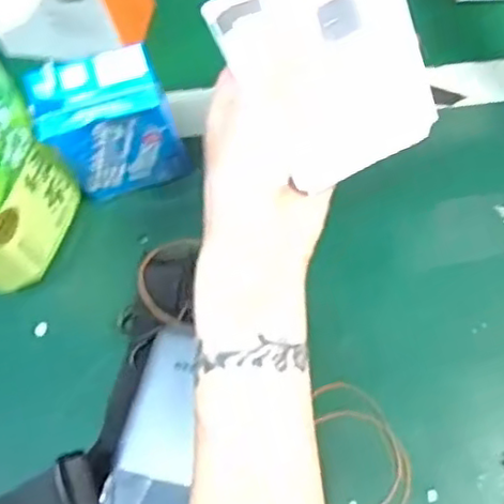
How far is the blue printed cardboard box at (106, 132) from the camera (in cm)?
41.0
